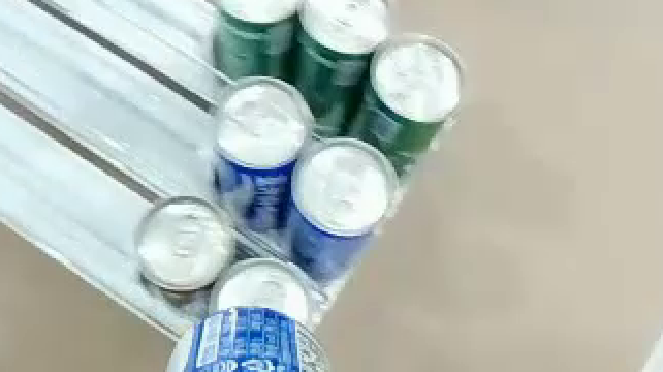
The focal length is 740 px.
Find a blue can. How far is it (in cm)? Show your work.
Location: (261, 120)
Endpoints: (216, 140), (293, 163)
Size in pixels = sqrt((293 - 216)**2 + (163 - 140)**2) = 80 px
Real size ~ 4.1 cm
Depth = focal length * real size / size in pixels = 740 * 4.1 / 80 = 37.9 cm
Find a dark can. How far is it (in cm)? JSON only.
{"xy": [343, 7], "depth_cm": 38.5}
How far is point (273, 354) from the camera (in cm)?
18.7
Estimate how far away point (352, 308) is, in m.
0.504
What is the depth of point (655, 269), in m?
0.510
